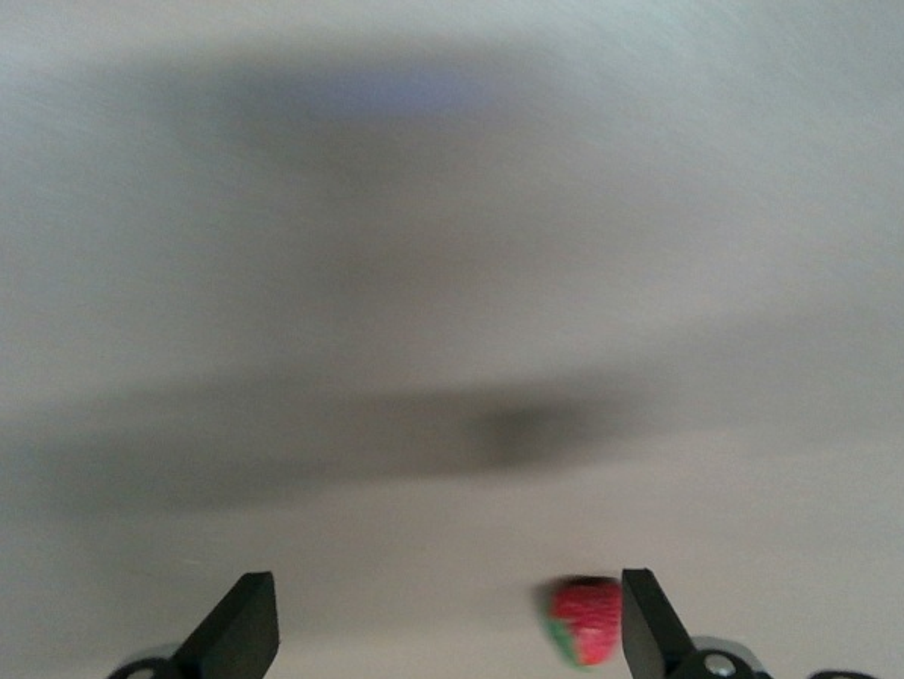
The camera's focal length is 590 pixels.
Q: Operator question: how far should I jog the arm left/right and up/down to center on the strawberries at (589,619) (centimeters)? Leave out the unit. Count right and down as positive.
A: [5.2, 4.9]
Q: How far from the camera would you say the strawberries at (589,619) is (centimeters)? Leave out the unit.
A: 23.3
